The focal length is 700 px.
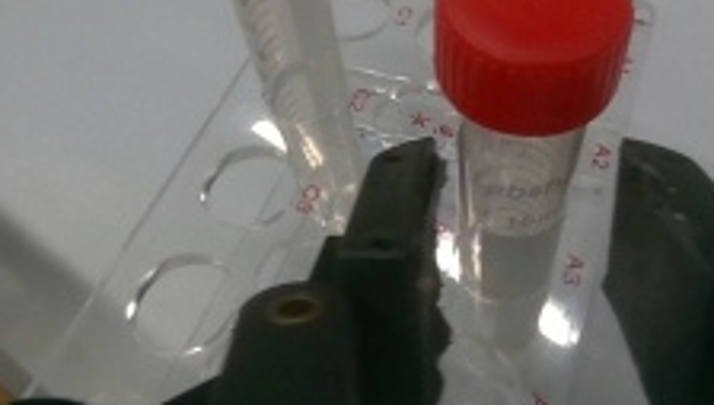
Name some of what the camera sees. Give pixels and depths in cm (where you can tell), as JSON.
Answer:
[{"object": "transparent rack", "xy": [262, 199]}, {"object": "red-capped tube", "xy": [527, 122], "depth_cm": 6.7}, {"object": "red cap", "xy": [527, 33], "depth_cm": 6.6}]

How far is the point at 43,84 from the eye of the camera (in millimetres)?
253

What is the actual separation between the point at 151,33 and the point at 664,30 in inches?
7.26

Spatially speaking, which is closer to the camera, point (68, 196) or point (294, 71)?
point (294, 71)

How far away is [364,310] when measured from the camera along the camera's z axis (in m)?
0.076

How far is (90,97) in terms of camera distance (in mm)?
247

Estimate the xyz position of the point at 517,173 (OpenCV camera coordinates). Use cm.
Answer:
(1.6, -0.3, 6.6)

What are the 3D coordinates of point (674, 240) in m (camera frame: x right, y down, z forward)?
(0.037, 0.005, 0.076)

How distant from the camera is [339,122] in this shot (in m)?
0.140

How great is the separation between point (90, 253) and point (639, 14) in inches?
7.71

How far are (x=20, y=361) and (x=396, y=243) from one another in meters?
0.156

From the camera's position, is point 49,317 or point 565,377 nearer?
point 565,377

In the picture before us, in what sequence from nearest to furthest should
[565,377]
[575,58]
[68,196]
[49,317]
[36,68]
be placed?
[575,58], [565,377], [49,317], [68,196], [36,68]

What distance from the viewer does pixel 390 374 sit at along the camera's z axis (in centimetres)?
7.9

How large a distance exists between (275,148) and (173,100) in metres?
0.043

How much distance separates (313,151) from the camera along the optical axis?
14.1 centimetres

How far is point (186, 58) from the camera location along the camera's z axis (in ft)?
0.823

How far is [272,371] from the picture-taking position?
0.207ft
